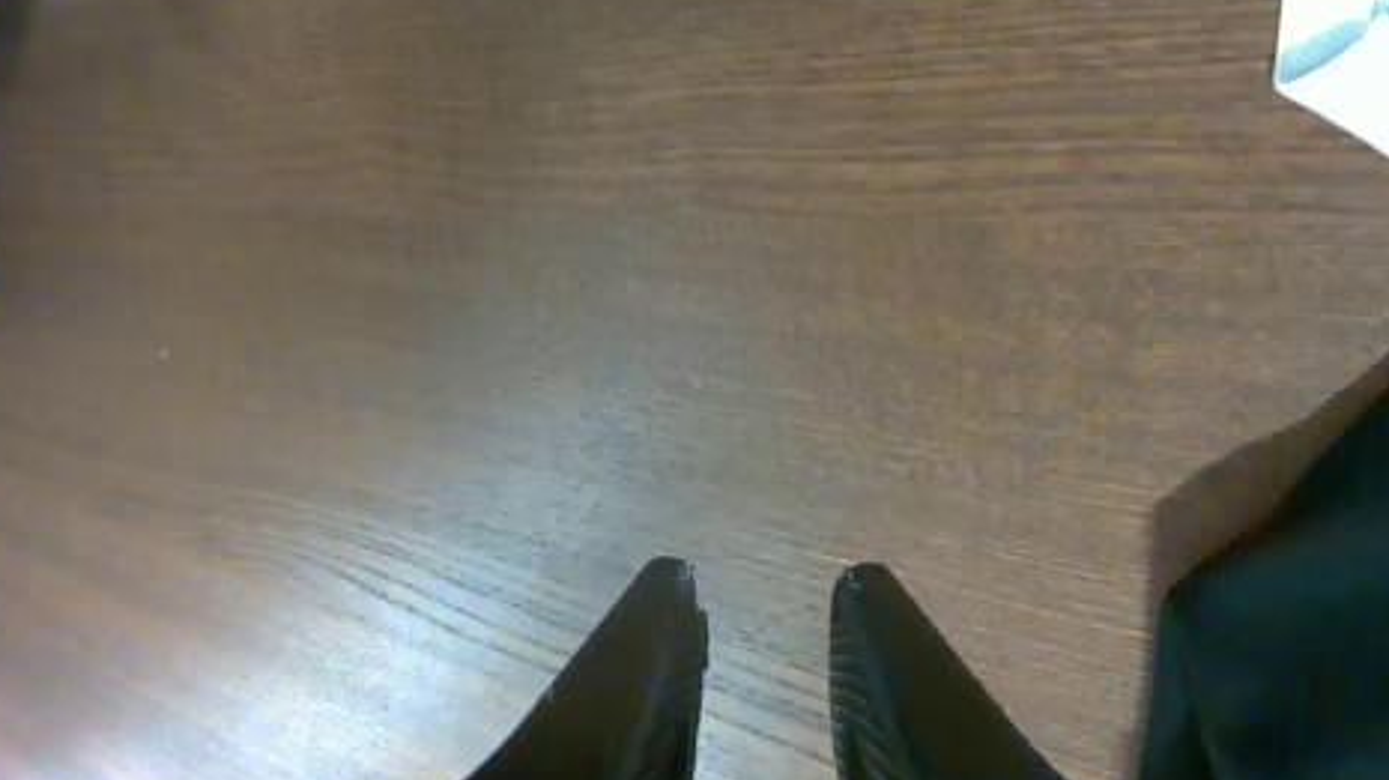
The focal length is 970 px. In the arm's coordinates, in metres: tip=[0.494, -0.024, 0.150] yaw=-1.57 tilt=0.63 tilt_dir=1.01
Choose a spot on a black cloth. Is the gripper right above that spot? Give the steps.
Black cloth: pixel (1378, 644)
Spot straight below the gripper: (1114, 340)
Gap right in the picture ≈ 0.057 m
Gap up in the picture ≈ -0.053 m
Picture right, in the arm's axes = (cos(yaw), sin(yaw)) = (cos(-1.57), sin(-1.57)) = (0.001, -1.000)
Picture up, in the arm's axes = (-sin(yaw), cos(yaw)) = (1.000, 0.001)
Move = gap right × picture right + gap up × picture up = 0.057 × (0.001, -1.000) + (-0.053) × (1.000, 0.001) = (-0.053, -0.057) m
Goal = tip + move = (0.494, -0.024) + (-0.053, -0.057) = (0.441, -0.081) m
Length of the move = √((-0.053)² + (-0.057)²) = 0.078 m
Lined up (within 0.02 m)? 0.078 ≥ 0.02, so no
